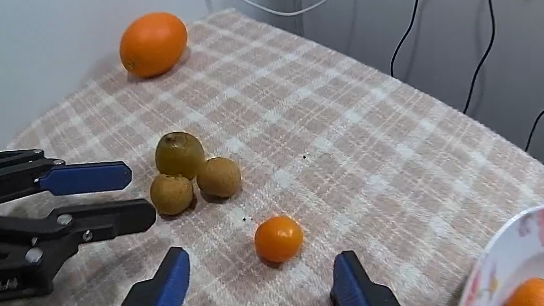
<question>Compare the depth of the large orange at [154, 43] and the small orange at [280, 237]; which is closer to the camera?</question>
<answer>the small orange</answer>
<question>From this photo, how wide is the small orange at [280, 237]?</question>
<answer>27 mm</answer>
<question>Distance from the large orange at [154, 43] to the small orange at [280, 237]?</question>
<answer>224 mm</answer>
